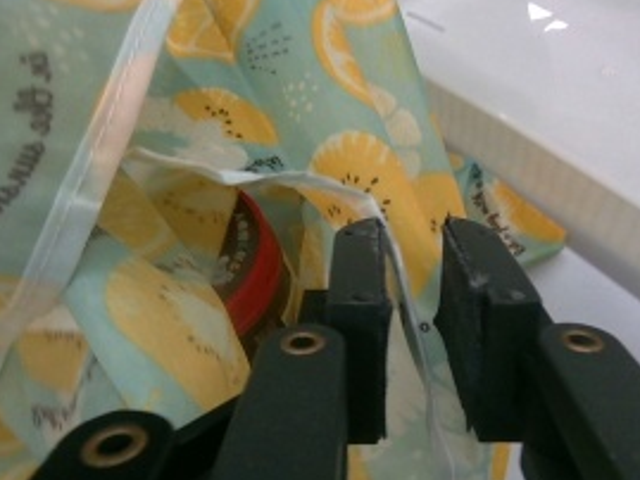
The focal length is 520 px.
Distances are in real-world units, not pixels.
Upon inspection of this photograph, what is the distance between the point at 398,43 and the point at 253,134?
5.1 centimetres

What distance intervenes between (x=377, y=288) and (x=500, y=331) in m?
0.02

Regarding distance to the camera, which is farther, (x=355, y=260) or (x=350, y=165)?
(x=350, y=165)

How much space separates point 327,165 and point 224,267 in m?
0.05

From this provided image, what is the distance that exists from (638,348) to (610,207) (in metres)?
0.06

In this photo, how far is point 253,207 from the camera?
17.7cm

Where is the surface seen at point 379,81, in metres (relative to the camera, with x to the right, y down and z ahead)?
(0.018, -0.046, 0.149)

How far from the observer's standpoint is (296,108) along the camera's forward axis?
0.492 feet

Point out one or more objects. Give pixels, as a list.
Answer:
- fruit-print cloth (32, 177)

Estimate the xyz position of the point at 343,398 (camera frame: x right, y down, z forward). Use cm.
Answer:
(0.3, 1.9, 6.3)

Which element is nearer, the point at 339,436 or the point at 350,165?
the point at 339,436

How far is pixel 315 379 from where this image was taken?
0.07 metres

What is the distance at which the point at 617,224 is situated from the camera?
204 mm

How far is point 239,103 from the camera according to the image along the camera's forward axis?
0.530ft

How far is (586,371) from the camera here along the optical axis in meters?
0.06

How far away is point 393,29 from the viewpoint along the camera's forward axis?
154 mm

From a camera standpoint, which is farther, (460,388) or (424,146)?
(424,146)

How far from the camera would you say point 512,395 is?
0.08 metres
